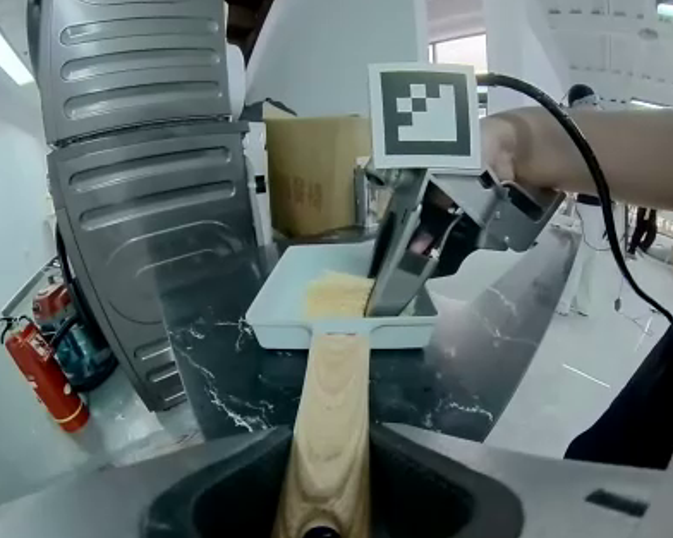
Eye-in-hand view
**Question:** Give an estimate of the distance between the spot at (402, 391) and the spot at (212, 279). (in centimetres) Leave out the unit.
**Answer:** 33.0

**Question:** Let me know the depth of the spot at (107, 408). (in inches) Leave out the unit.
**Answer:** 28.5

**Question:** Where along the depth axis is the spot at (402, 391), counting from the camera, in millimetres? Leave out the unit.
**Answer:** 172

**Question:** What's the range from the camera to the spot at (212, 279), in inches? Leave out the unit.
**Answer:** 15.0

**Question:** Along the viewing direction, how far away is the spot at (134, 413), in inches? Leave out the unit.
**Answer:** 28.6

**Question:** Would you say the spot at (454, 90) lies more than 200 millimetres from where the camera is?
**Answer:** no

